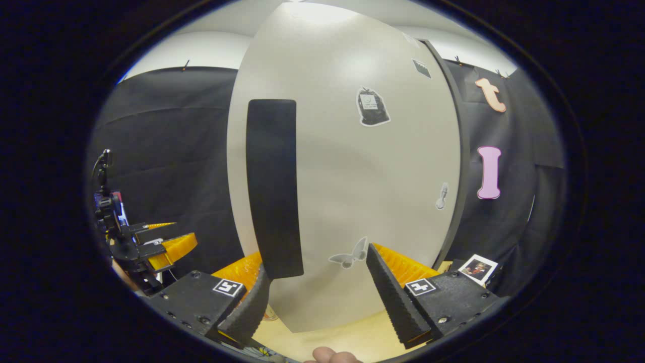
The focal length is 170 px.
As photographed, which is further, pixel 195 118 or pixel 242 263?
pixel 195 118

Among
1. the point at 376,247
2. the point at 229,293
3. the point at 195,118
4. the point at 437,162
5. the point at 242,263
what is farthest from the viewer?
the point at 195,118

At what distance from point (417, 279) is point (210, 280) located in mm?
131

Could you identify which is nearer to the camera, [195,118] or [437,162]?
[437,162]

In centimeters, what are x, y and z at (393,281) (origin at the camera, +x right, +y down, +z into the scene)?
(4.5, 6.9, 7.9)

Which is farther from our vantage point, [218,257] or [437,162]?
[218,257]

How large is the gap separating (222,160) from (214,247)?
588 mm

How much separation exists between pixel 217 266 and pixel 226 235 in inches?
12.18

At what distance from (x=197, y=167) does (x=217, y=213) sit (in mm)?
331

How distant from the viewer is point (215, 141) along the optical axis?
0.721m

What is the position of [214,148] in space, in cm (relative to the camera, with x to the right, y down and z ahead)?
(-60.8, -23.1, 72.2)

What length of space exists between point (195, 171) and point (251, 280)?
3.154 feet

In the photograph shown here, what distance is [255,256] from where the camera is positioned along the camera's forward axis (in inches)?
4.48

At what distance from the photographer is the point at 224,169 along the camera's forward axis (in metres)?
0.734

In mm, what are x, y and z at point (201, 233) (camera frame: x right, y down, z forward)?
(-749, 331, 731)

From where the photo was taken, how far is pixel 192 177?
2.354 feet

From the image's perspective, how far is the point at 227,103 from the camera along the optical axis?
741 mm

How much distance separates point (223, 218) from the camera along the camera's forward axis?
740 millimetres

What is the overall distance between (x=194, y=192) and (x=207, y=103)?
64.6cm

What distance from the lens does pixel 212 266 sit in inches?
29.20

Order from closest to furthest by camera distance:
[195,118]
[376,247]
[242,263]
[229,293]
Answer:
1. [229,293]
2. [242,263]
3. [376,247]
4. [195,118]

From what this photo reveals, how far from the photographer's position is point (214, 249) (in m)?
0.738

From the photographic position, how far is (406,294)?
0.206 ft
